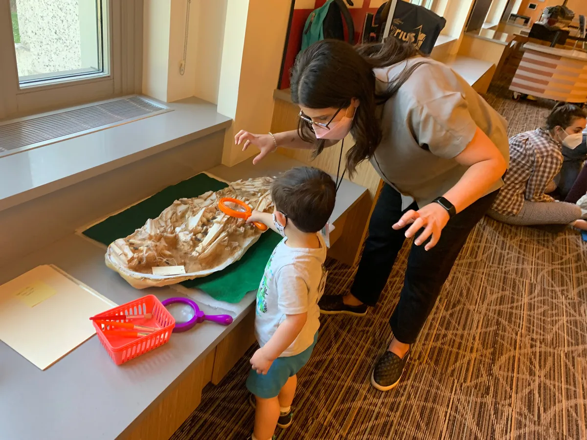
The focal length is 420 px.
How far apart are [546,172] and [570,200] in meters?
0.59

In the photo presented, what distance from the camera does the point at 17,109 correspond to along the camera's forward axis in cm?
138

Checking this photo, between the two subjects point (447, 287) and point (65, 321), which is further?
point (447, 287)

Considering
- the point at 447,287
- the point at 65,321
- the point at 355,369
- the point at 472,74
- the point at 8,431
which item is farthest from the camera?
the point at 472,74

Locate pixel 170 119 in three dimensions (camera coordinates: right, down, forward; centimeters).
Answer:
(-46, -38, 159)

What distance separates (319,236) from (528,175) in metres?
1.92

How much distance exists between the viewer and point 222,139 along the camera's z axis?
1.74 m

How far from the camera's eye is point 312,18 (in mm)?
1771

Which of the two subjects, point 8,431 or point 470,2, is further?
point 470,2

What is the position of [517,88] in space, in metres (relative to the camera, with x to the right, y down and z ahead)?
(2.60, -1.53, 4.92)

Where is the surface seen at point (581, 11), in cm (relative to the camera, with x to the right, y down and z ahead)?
(467, -338, 688)

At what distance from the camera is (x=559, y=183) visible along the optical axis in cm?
306

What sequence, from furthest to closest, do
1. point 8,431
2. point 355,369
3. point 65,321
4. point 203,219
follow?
point 355,369 > point 203,219 > point 65,321 > point 8,431

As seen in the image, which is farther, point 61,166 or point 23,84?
point 23,84

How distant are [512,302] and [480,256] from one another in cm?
37

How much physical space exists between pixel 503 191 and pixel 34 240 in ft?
8.13

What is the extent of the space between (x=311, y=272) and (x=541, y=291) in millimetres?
1678

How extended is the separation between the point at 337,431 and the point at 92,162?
112 cm

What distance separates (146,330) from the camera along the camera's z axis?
1003 mm

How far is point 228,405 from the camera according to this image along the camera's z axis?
4.55 ft

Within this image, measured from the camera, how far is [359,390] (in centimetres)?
152

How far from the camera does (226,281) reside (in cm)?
120

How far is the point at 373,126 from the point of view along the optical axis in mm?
1021
